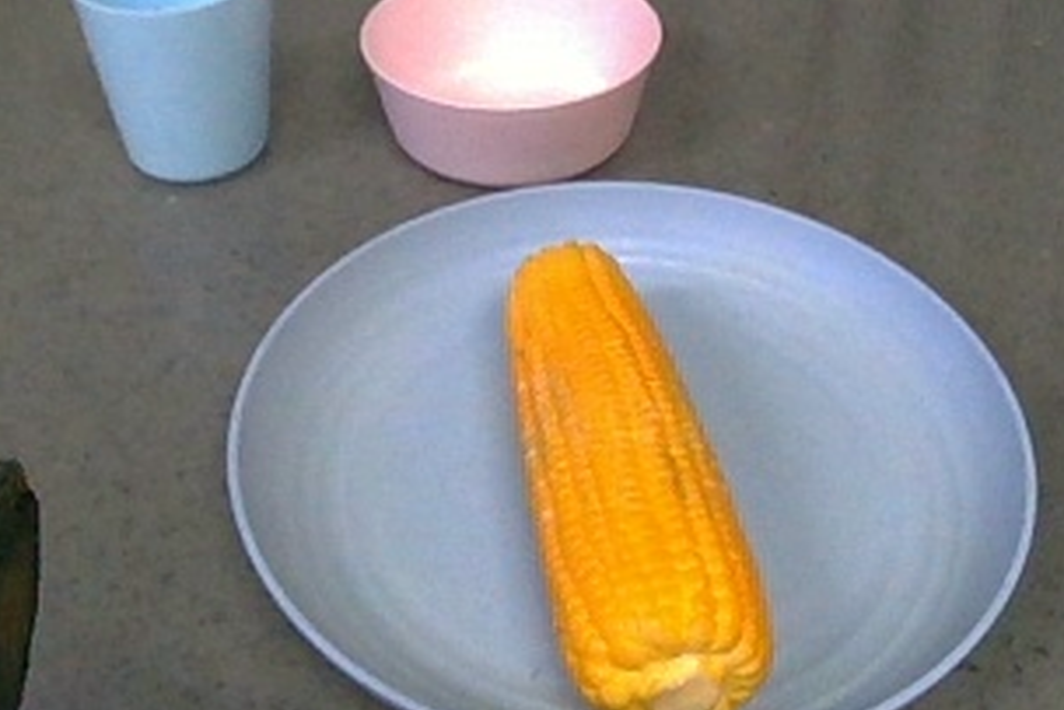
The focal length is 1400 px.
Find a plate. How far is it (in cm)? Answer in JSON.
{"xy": [862, 417], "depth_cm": 41.9}
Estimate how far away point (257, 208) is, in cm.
53.0
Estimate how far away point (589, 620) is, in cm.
32.4
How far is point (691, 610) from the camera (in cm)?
31.7
